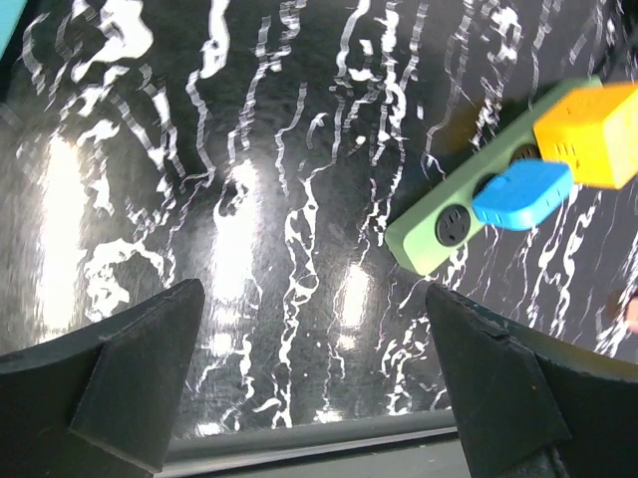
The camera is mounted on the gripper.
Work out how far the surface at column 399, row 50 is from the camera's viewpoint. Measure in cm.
It's roughly 30.1 cm from the lens.
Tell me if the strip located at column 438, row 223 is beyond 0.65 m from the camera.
Nope
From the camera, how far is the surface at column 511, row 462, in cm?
About 8.6 cm from the camera.
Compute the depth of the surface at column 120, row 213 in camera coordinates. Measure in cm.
Roughly 25.4 cm.
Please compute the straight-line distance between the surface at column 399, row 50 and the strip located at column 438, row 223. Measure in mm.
~140 mm
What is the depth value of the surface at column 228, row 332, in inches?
11.9 in, roughly.
